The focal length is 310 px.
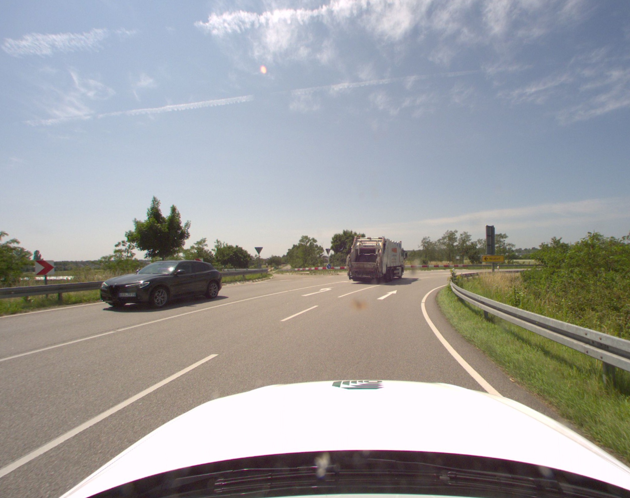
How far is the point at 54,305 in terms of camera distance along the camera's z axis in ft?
37.7

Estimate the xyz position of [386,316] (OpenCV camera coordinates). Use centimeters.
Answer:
(212, 195, 868)

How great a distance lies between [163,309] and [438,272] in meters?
37.6

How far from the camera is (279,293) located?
15.8 metres

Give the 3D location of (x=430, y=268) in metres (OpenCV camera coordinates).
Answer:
(18.71, 3.08, 47.23)

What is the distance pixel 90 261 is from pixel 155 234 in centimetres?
1252

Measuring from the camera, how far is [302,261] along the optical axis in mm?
77824

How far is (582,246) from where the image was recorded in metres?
12.1

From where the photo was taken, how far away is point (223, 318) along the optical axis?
8940 mm

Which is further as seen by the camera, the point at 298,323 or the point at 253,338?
the point at 298,323

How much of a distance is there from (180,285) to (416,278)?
23.0m

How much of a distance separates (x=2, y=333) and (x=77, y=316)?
2057mm

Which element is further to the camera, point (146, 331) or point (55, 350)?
point (146, 331)

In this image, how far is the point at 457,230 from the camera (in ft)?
190

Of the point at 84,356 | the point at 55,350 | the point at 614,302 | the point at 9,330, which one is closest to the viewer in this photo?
the point at 84,356

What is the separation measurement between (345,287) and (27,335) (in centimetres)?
1397

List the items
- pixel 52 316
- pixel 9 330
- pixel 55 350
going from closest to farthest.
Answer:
pixel 55 350, pixel 9 330, pixel 52 316

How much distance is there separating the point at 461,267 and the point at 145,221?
146 ft

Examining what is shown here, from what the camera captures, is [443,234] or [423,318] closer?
[423,318]

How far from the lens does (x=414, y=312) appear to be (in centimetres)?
924

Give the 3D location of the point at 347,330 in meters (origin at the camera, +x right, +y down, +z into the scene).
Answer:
(0.78, 1.85, 6.91)

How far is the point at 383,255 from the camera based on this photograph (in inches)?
894

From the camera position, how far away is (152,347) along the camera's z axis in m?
6.06
